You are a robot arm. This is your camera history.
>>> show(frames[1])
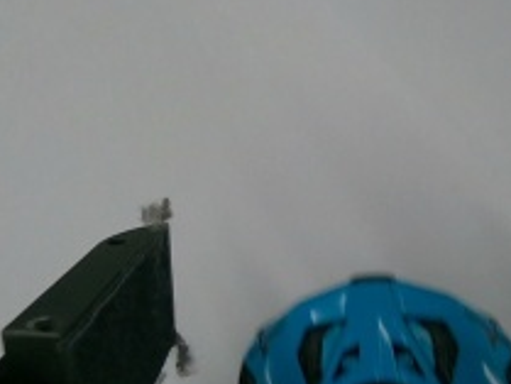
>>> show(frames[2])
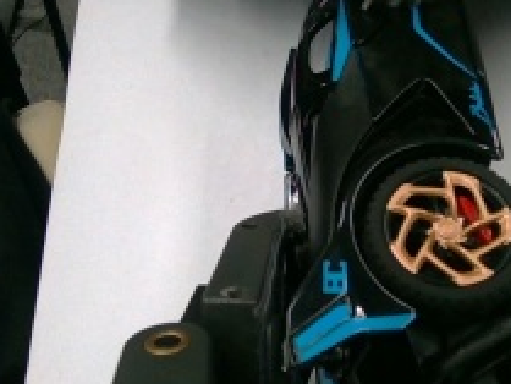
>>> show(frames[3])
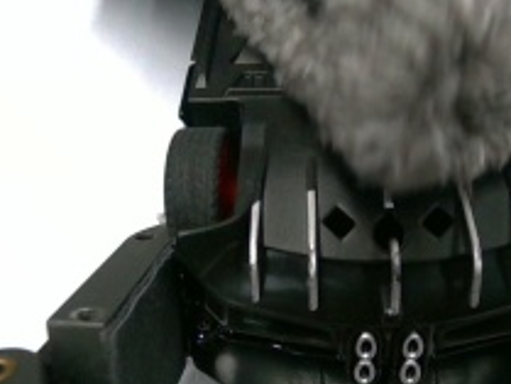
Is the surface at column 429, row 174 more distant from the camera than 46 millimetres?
Yep
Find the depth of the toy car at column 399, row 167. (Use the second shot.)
66 millimetres
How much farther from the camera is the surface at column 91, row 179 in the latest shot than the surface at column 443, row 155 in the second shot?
67 millimetres
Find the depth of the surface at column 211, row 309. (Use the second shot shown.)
69 millimetres
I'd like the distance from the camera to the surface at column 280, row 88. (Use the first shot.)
201 millimetres
